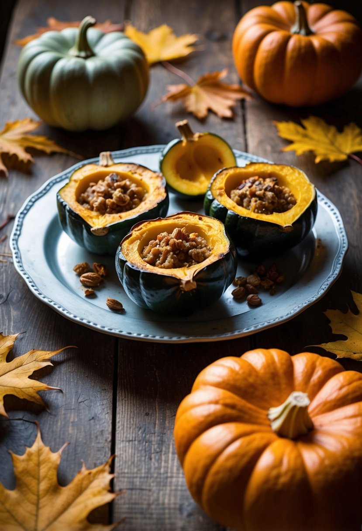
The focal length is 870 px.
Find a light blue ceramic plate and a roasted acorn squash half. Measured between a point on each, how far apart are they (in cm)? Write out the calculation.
Light blue ceramic plate: at (138, 323), depth ≈ 83.8 cm
Roasted acorn squash half: at (176, 279), depth ≈ 80.4 cm
Difference in the image plane ≈ 5.7 cm
Depth difference = 83.8 - 80.4 = 3.4 cm
Total distance = sqrt(difference in the image plane^2 + depth difference^2) = sqrt(5.7^2 + 3.4^2) = 6.6 cm
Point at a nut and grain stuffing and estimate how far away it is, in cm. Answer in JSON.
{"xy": [176, 249], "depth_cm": 83.3}
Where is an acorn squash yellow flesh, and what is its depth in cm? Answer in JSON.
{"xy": [168, 226], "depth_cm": 86.2}
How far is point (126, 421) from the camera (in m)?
0.79
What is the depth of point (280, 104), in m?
1.20
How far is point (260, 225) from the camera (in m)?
0.88
